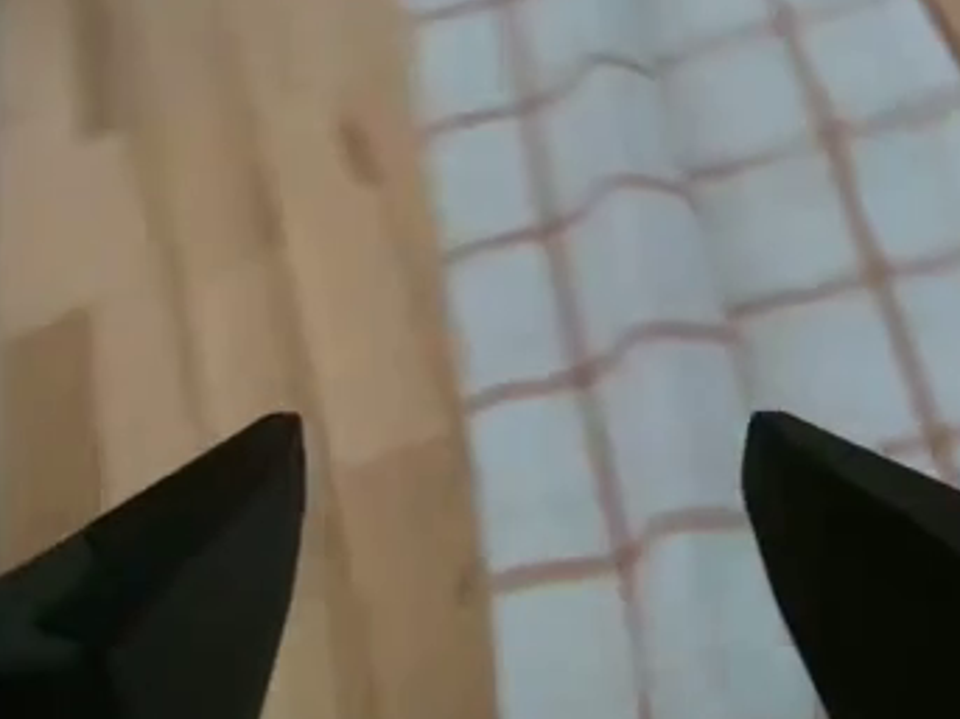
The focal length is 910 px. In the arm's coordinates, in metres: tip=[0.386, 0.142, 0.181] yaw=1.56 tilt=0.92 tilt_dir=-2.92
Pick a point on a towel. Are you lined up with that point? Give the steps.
Towel: pixel (743, 239)
Going straight down, the gripper lands at: (677, 670)
Gap right in the image ≈ 0.039 m
Gap up in the image ≈ 0.140 m
Image right, in the arm's axes = (cos(yaw), sin(yaw)) = (cos(1.56), sin(1.56)) = (0.011, 1.000)
Image up, in the arm's axes = (-sin(yaw), cos(yaw)) = (-1.000, 0.011)
Move = gap right × image right + gap up × image up = 0.039 × (0.011, 1.000) + 0.140 × (-1.000, 0.011) = (-0.140, 0.041) m
Goal = tip + move = (0.386, 0.142) + (-0.140, 0.041) = (0.246, 0.183) m
Distance to move = √((-0.140)² + 0.041²) = 0.146 m
Lined up (within 0.02 m)? 0.146 ≥ 0.02, so no
